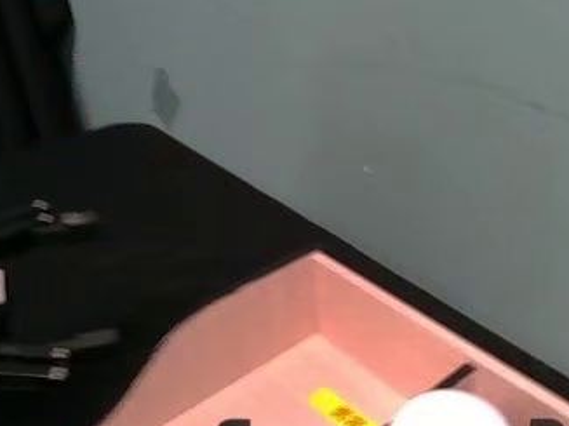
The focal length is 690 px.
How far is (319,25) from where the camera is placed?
0.548 meters

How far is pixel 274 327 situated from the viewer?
36.2 centimetres

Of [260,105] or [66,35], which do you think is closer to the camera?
[260,105]

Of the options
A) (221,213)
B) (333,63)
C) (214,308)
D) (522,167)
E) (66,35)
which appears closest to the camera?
(214,308)

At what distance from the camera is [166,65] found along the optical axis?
79.1cm

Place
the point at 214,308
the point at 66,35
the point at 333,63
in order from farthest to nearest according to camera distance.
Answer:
the point at 66,35
the point at 333,63
the point at 214,308

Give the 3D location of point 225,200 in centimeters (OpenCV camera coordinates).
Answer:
(-5.8, -1.2, 70.0)

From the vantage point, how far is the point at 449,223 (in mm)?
510

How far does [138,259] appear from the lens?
0.618m

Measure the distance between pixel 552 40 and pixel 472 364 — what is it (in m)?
0.204

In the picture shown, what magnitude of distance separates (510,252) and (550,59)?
144 mm

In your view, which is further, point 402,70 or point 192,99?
point 192,99

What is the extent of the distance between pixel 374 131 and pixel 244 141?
206 millimetres

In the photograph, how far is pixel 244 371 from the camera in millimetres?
359

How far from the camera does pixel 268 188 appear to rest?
2.330ft

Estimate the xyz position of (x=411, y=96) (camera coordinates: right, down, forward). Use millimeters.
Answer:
(93, -85, 493)

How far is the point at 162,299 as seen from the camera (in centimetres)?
56.5

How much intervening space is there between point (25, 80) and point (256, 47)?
0.456 meters

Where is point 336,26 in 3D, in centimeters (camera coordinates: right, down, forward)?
(4.1, -14.4, 53.1)

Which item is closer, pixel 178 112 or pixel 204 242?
pixel 204 242

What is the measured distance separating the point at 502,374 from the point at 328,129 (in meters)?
0.348

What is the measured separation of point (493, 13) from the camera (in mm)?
407

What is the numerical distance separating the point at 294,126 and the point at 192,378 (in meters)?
0.338
